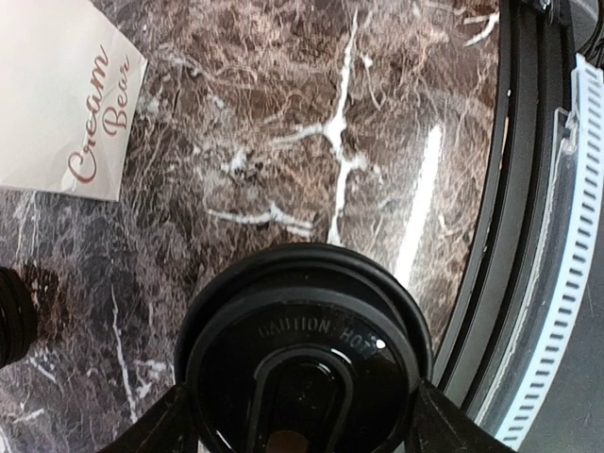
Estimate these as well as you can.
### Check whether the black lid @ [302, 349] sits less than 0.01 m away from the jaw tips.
nope

